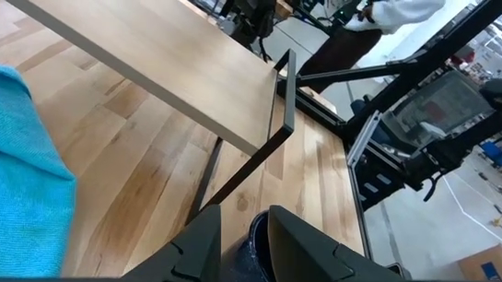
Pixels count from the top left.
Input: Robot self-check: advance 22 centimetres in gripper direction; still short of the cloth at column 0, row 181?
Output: No
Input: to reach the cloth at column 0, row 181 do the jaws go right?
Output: No
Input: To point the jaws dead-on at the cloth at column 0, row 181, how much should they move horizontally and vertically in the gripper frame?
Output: 21.1 centimetres to the left, then 4.7 centimetres down
